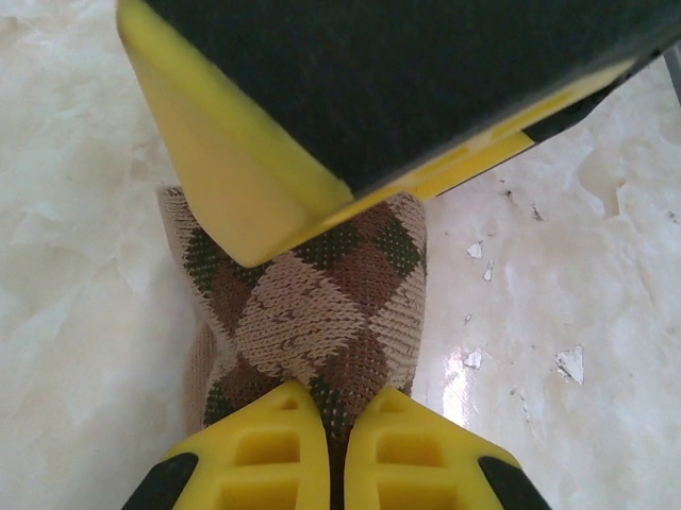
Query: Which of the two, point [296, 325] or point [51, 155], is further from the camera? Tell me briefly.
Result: Farther: point [51, 155]
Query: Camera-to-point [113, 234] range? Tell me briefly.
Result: 14.3 cm.
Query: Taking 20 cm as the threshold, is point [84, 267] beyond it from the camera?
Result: nope
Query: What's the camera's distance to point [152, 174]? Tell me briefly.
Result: 15.8 cm or so.
